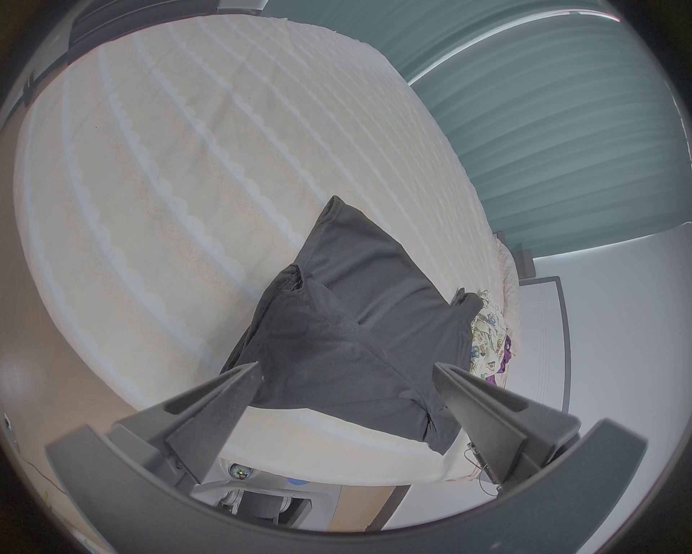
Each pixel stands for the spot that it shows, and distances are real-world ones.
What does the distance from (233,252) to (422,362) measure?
36.7cm

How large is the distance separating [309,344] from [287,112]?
339mm

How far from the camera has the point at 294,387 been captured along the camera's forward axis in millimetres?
177

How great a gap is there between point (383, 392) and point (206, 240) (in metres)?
0.30

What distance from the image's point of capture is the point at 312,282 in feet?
0.70

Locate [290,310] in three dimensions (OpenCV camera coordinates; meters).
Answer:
(-0.058, 0.035, 0.192)

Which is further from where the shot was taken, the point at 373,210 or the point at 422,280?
the point at 422,280

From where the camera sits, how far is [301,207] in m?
0.23

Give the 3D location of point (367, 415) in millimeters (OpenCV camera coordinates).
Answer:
(33, 200, 233)

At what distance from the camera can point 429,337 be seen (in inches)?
14.10

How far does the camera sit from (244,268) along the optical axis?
0.575ft

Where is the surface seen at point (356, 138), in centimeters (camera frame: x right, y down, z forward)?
(2.2, -27.3, 31.8)

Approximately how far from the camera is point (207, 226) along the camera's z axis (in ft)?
0.51

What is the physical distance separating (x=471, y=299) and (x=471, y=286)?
0.12 m

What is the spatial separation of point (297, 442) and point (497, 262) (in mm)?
1352

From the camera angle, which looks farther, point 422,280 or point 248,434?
point 422,280

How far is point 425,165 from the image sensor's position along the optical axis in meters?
0.51

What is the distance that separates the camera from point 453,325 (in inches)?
17.08

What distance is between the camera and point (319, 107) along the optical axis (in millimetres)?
273

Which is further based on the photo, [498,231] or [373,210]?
[498,231]

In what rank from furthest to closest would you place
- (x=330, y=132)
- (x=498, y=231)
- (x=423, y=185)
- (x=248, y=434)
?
(x=498, y=231) → (x=423, y=185) → (x=330, y=132) → (x=248, y=434)

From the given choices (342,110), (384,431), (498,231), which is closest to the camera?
(384,431)

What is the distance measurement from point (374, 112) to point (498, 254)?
1.28 meters
